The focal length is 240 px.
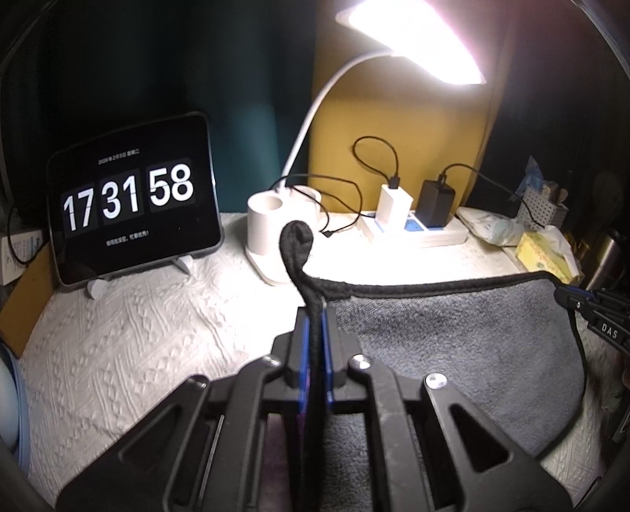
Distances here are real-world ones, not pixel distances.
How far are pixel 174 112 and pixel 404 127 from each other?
0.323 m

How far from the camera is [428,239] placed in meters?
0.342

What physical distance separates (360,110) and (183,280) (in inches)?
12.27

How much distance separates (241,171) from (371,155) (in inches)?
7.35

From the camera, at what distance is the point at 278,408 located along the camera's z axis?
64mm

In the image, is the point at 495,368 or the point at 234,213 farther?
the point at 234,213

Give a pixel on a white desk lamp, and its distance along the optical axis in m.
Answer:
(275,220), 0.265 m

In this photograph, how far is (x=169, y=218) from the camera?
0.256m

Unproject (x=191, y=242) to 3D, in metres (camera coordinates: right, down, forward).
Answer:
(-0.151, -0.015, 0.273)

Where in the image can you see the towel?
(452, 347)

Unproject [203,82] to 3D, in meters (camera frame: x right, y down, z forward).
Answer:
(-0.141, -0.221, 0.227)

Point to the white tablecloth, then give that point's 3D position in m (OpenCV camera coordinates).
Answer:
[138, 335], at (-0.178, 0.082, 0.187)

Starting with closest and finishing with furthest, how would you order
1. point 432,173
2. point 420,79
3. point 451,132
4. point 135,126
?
1. point 135,126
2. point 420,79
3. point 451,132
4. point 432,173

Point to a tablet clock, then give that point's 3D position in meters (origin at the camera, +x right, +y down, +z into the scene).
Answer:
(133, 201), at (-0.220, -0.066, 0.231)

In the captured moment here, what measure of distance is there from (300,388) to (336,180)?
327 millimetres

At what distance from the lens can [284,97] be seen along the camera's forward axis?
27.0cm

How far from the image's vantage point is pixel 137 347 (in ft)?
0.580

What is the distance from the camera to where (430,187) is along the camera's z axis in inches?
12.77

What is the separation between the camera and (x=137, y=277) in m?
0.247

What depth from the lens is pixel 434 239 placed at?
0.345m

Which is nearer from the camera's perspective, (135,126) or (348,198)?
(135,126)
